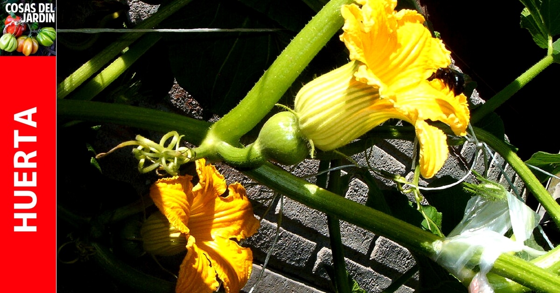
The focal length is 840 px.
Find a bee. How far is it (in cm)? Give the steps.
Position in the image: (450, 79)
Endpoints: (436, 70), (464, 87)
Size in pixels = sqrt((464 - 436)^2 + (87 - 70)^2) = 33 px
Actual size ≈ 2.4 cm
Distance from the camera = focal length * actual size / size in pixels = 840 * 2.4 / 33 = 61.1 cm
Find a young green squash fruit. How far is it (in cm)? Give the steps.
Position in the image: (282, 139)
Endpoints: (268, 119), (298, 162)
Size in pixels = sqrt((298 - 268)^2 + (162 - 119)^2) = 52 px
Actual size ≈ 3.2 cm
Distance from the camera = focal length * actual size / size in pixels = 840 * 3.2 / 52 = 51.7 cm
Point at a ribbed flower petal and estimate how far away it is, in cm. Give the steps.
Position in the image: (223, 216)
Endpoints: (190, 222), (252, 211)
Size in pixels = sqrt((252 - 190)^2 + (222 - 211)^2) = 63 px
Actual size ≈ 4.6 cm
Distance from the camera = focal length * actual size / size in pixels = 840 * 4.6 / 63 = 61.3 cm
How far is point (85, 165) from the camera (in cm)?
67.6
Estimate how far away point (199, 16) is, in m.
0.70
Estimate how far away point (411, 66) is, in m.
0.54
